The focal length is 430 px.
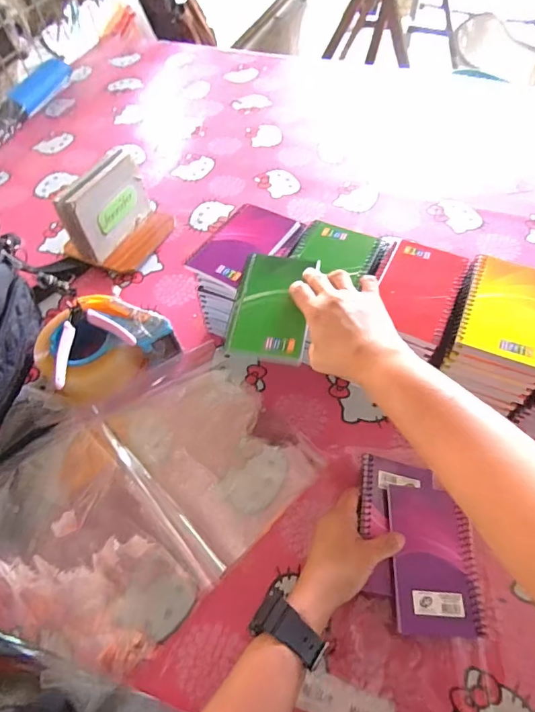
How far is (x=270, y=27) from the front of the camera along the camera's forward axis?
1.95m

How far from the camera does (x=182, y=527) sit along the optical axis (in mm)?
467

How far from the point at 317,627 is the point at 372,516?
0.382 ft

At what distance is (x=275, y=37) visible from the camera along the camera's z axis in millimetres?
1989

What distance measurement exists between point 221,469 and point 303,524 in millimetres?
110

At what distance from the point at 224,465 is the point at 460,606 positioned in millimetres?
275

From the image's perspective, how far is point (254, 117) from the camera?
35.23 inches

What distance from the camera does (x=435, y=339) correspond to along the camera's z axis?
0.43m

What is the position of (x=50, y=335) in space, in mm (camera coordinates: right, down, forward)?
(-273, -27, 550)

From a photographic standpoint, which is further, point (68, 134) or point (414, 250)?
point (68, 134)

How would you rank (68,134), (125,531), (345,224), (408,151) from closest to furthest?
(125,531), (345,224), (408,151), (68,134)

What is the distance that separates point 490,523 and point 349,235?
35.2cm

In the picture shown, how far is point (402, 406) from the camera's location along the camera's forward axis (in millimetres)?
326

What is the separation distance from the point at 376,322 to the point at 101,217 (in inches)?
18.36

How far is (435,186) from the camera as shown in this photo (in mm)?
747

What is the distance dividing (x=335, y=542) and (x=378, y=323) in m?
0.20

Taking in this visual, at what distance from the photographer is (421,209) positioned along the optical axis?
2.358ft

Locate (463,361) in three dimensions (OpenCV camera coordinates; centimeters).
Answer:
(20.3, 0.5, 43.9)

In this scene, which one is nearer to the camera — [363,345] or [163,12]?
[363,345]

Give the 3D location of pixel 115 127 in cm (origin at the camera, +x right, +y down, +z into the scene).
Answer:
(-31.9, -48.2, 90.1)

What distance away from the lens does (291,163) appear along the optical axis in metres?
0.81

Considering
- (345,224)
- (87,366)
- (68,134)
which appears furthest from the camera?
(68,134)

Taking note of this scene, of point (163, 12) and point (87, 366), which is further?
point (163, 12)
